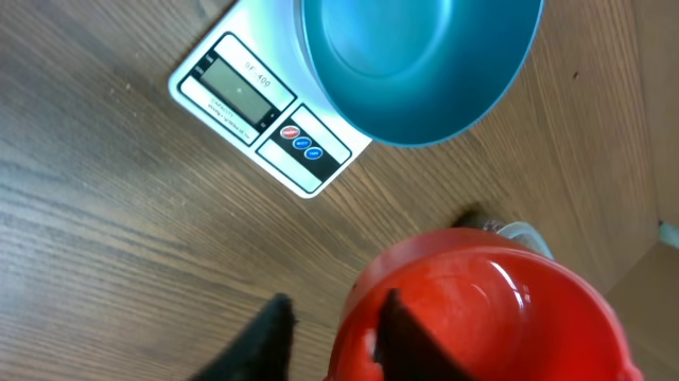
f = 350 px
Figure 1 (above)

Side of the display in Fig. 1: left.
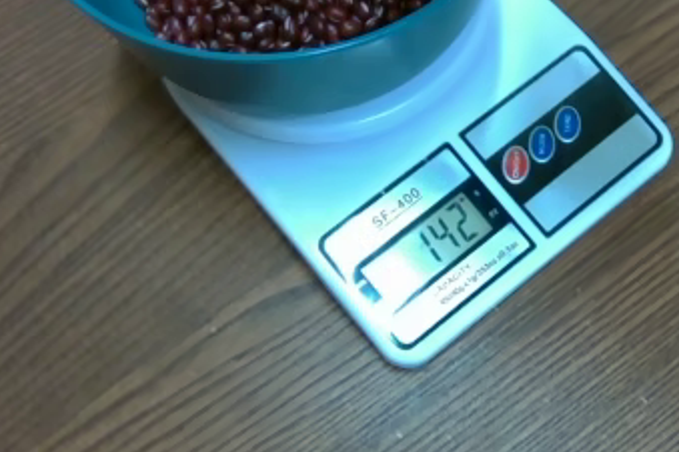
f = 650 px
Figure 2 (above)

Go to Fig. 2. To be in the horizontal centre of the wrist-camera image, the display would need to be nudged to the left.
